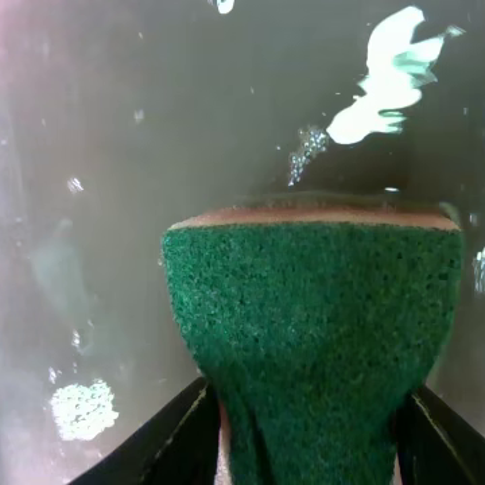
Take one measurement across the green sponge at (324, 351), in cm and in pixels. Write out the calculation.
Actual size ≈ 4.7 cm
Opposite edges: (191, 353), (439, 351)
Apparent size = √((439 - 191)² + (353 - 351)²) = 248 px
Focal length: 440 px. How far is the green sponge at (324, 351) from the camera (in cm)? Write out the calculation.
Distance from the camera = focal length × actual size / apparent size = 440 × 4.7 / 248 = 8.3 cm
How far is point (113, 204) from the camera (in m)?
0.107
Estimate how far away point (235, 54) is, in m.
0.100
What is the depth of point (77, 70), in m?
0.103
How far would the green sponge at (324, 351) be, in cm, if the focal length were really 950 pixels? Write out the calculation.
Distance from the camera = focal length × actual size / apparent size = 950 × 4.7 / 248 = 18.0 cm
